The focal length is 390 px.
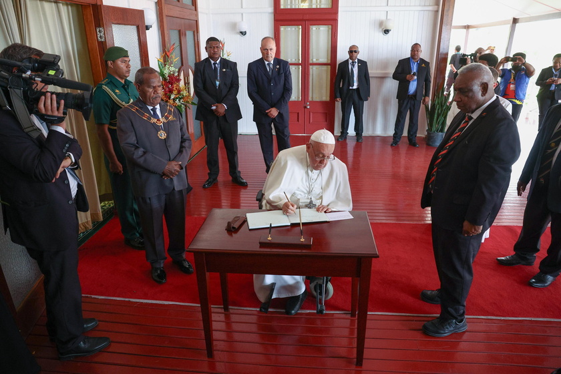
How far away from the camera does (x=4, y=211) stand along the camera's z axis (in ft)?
7.01

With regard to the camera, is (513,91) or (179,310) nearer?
(179,310)

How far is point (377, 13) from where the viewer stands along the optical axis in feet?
24.6

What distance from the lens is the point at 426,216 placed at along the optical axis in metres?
4.43

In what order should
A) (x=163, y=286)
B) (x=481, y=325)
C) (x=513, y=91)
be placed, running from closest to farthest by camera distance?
(x=481, y=325), (x=163, y=286), (x=513, y=91)

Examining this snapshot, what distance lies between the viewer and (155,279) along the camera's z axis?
3.18 m

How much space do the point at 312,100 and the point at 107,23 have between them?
4.89 m

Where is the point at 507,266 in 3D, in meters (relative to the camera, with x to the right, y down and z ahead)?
(1.98, 0.69, 3.39)

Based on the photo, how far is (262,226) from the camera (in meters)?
2.33

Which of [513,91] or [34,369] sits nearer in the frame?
[34,369]

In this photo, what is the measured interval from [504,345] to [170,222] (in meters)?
2.56

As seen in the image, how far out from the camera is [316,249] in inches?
82.7

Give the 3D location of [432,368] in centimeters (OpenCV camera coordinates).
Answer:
(90, 108, 232)

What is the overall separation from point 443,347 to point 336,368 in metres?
0.72

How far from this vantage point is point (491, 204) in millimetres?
2199

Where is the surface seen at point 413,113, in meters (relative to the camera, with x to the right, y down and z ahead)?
(2.49, -1.38, 7.30)

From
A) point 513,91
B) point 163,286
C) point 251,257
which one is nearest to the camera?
point 251,257

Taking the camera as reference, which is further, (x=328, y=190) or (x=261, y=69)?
(x=261, y=69)

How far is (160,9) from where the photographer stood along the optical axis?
535 cm

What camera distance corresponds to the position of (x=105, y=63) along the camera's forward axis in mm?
4023

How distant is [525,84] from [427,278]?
508 cm

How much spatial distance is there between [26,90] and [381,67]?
698 cm

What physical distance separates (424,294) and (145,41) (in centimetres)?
417
